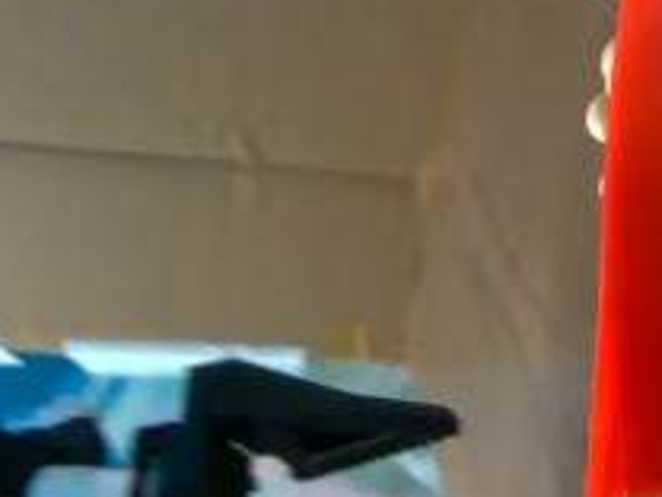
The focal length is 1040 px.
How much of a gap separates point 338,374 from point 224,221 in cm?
21.1

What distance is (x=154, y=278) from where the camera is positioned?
107.1 centimetres

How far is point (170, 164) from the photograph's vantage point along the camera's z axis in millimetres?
1014

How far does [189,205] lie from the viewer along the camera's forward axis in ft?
3.393

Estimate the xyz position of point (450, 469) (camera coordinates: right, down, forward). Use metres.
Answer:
(0.103, 0.188, 0.874)

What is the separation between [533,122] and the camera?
706mm

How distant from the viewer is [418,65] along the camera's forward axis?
97.6 centimetres

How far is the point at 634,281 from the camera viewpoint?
0.087 metres

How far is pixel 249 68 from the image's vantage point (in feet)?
3.191

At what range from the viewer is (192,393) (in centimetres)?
36.0

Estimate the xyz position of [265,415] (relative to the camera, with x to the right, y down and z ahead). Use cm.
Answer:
(-1.9, 5.5, 35.4)

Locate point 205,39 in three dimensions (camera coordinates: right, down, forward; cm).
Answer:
(-10.3, -18.3, 95.9)

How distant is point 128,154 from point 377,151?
0.224m

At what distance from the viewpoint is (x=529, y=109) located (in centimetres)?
71.6

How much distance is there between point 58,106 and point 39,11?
0.085 metres
